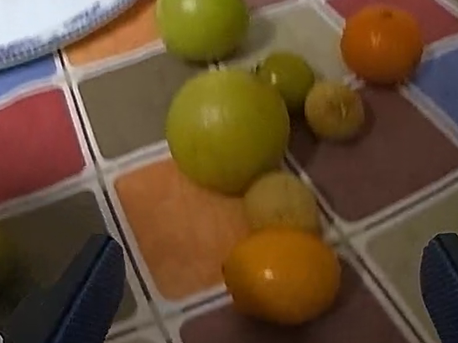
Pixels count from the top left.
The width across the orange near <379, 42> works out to 0.041m.
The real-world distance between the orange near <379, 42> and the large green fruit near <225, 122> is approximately 0.093m.
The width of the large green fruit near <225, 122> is 0.048m.
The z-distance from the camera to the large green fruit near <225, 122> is 0.191m.
